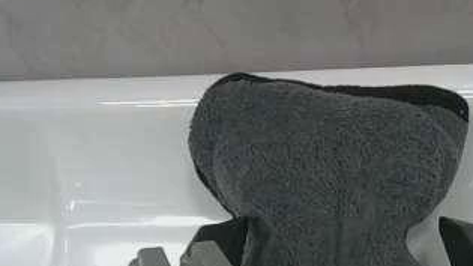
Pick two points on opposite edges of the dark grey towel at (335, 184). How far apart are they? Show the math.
Real span ≈ 9.5 cm
Edges: (200, 176), (445, 192)
Span in pixels = sqrt((445 - 200)^2 + (192 - 176)^2) = 246 px
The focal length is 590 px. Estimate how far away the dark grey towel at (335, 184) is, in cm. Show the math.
Distance from the camera = focal length * real span / span in pixels = 590 * 9.5 / 246 = 22.8 cm
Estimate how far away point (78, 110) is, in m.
0.270
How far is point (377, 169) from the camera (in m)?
0.207
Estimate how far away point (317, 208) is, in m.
0.205
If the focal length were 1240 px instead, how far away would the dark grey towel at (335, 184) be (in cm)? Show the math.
Distance from the camera = focal length * real span / span in pixels = 1240 * 9.5 / 246 = 47.9 cm
